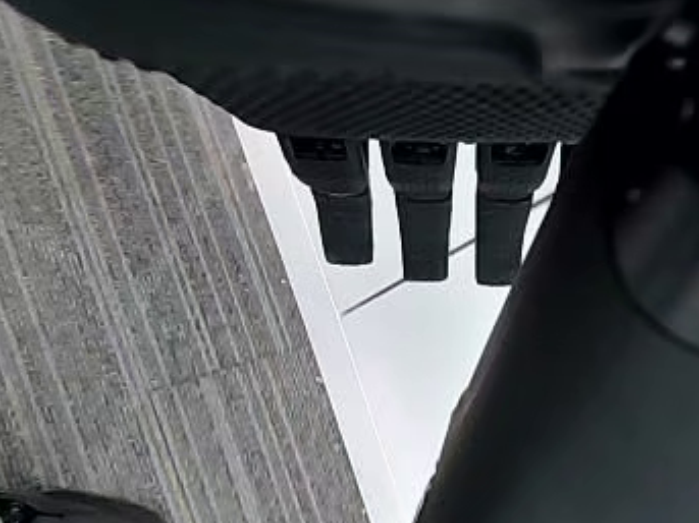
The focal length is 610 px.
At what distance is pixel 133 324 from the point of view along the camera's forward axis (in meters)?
0.605

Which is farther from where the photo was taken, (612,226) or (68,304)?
(68,304)

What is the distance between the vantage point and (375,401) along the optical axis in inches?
21.07

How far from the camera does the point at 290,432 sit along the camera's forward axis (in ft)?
2.030

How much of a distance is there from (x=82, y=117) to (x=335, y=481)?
418 millimetres

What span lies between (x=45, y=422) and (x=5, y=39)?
339 mm

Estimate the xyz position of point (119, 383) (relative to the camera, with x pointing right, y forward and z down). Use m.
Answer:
(-0.201, 0.588, 0.111)

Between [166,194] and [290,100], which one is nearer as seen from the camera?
[290,100]

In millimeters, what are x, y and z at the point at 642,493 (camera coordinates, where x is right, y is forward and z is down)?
(25, 48, 20)

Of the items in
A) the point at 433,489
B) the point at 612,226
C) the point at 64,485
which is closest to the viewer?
the point at 612,226

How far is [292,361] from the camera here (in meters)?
0.641

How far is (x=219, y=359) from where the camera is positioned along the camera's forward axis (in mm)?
619

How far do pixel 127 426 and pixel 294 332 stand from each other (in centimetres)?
17.2

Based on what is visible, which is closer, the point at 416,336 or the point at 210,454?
the point at 416,336

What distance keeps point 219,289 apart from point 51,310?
0.450 feet

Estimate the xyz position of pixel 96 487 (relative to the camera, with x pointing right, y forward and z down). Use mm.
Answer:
(-211, 555, 194)

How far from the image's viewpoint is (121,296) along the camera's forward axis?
0.608 m

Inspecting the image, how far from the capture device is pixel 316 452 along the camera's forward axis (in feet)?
2.038

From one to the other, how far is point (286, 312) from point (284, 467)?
15.6cm

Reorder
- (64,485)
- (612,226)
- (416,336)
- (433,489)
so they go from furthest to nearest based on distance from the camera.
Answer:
1. (64,485)
2. (416,336)
3. (433,489)
4. (612,226)

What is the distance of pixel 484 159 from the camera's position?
12.6cm

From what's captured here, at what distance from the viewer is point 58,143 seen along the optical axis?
62.3cm

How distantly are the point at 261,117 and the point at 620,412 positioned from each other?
0.062 m
